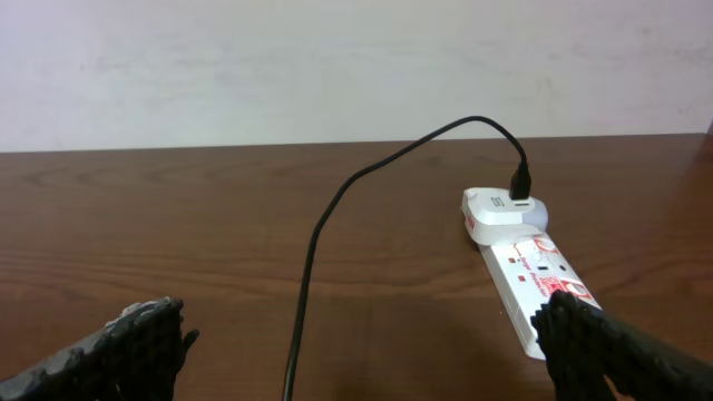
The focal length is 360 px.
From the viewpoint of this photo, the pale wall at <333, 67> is 56.7 cm away.
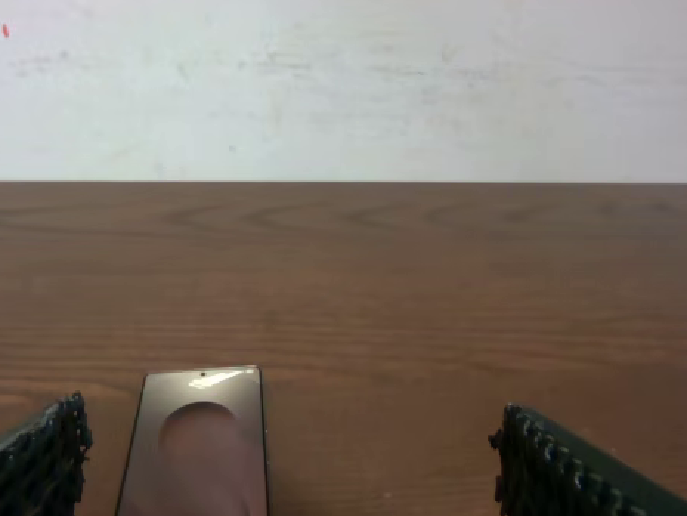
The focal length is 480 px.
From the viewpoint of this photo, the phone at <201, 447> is 27.4 cm away.
